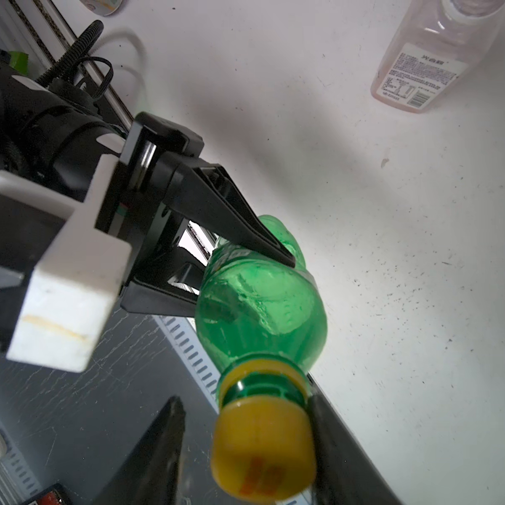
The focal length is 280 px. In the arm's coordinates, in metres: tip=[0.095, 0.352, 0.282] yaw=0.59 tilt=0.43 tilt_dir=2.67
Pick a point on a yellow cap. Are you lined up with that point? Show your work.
Yellow cap: pixel (263, 449)
Where the gripper would land: (247, 410)
Gap right in the image ≈ 0.009 m
Gap up in the image ≈ 0.006 m (measured parallel to the ground, though from here the point appears below the landing spot)
Image right, in the arm's axes = (cos(yaw), sin(yaw)) = (cos(0.59), sin(0.59)) = (0.831, 0.556)
Image up, in the arm's axes = (-sin(yaw), cos(yaw)) = (-0.556, 0.831)
Move = gap right * image right + gap up * image up = 0.009 * (0.831, 0.556) + 0.006 * (-0.556, 0.831) = (0.004, 0.010) m
Target = tip + move = (0.095, 0.352) + (0.004, 0.010) = (0.099, 0.362) m
Length of the move = sqrt(0.004^2 + 0.010^2) = 0.011 m
Lined up (within 0.02 m)? 0.011 < 0.02, so yes
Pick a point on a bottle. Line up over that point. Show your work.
Bottle: pixel (442, 41)
Where the gripper would land: (247, 410)
Gap right in the image ≈ 0.111 m
Gap up in the image ≈ 0.184 m
Image right, in the arm's axes = (cos(yaw), sin(yaw)) = (cos(0.59), sin(0.59)) = (0.831, 0.556)
Image up, in the arm's axes = (-sin(yaw), cos(yaw)) = (-0.556, 0.831)
Move = gap right * image right + gap up * image up = 0.111 * (0.831, 0.556) + 0.184 * (-0.556, 0.831) = (-0.010, 0.215) m
Target = tip + move = (0.095, 0.352) + (-0.010, 0.215) = (0.085, 0.567) m
Length of the move = sqrt((-0.010)^2 + 0.215^2) = 0.215 m
Lined up to begin with (within 0.02 m)? 0.215 >= 0.02, so no
